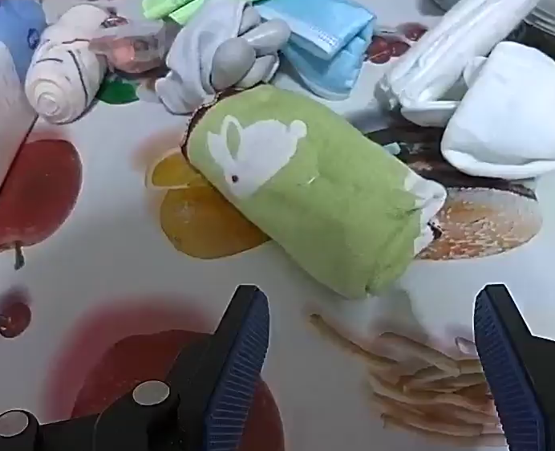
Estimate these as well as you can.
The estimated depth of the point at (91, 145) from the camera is 26.3 cm.
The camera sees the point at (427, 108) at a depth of 21.9 cm.
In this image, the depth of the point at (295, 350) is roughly 18.1 cm.
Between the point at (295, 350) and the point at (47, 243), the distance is 13.1 cm.
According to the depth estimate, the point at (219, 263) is 20.8 cm from the camera.
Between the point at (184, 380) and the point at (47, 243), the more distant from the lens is the point at (47, 243).
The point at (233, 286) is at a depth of 20.0 cm.
